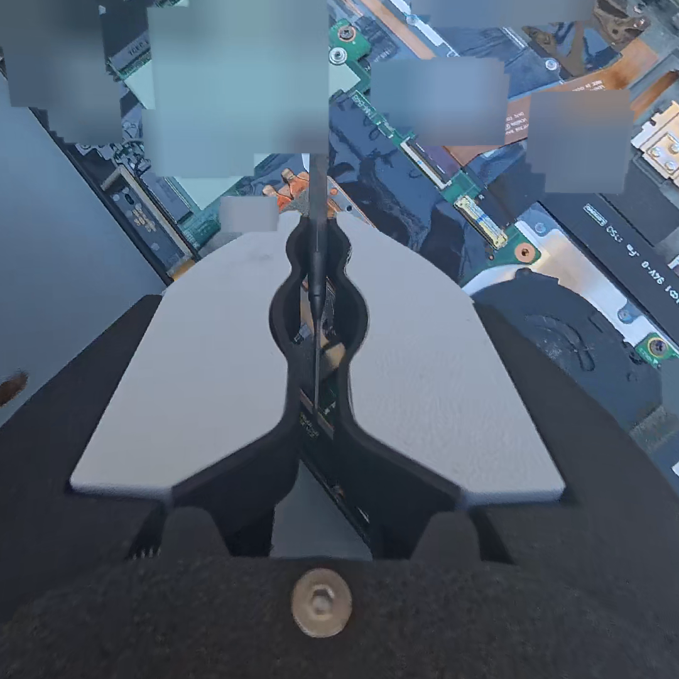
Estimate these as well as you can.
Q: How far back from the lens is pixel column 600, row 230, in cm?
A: 16.8cm
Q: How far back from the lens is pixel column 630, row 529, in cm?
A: 6.7cm
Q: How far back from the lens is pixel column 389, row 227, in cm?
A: 16.8cm
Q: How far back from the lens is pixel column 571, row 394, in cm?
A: 8.1cm
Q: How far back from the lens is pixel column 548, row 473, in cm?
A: 7.1cm
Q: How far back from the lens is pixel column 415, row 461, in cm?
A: 7.1cm
